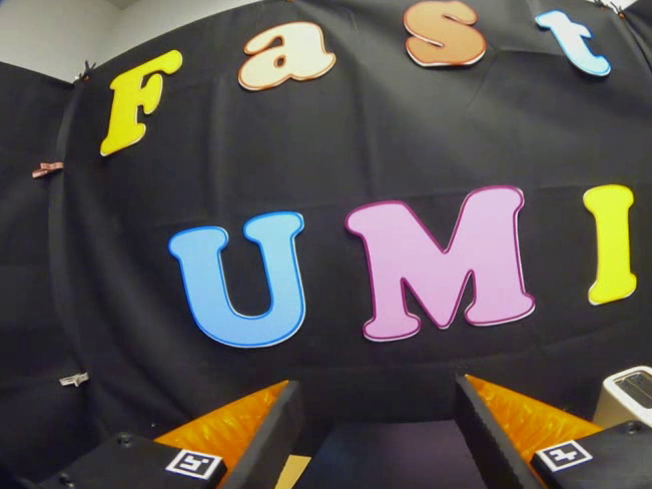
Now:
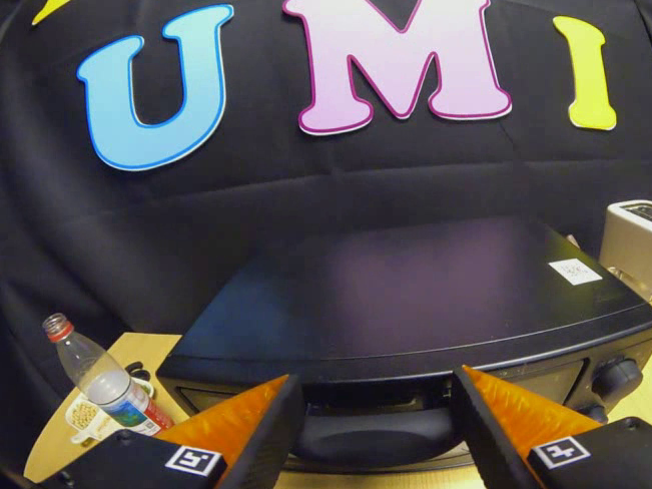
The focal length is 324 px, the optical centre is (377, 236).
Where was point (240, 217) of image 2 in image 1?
[314, 391]
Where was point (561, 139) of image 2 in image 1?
[578, 319]
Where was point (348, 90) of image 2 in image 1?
[401, 307]
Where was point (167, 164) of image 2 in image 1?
[261, 347]
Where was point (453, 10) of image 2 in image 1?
[490, 219]
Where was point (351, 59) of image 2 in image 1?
[403, 281]
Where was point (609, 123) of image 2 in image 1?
[627, 290]
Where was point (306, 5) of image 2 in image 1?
[365, 223]
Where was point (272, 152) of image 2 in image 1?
[340, 347]
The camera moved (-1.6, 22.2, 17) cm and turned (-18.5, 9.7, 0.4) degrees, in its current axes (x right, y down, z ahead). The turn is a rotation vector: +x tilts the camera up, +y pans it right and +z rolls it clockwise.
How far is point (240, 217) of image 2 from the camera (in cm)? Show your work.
In image 1: (314, 391)
Lens distortion: too large to triangulate
Depth by eye ~ 53.0 cm
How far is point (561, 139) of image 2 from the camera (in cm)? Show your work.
In image 1: (578, 319)
Lens distortion: too large to triangulate
Depth by eye ~ 54.1 cm
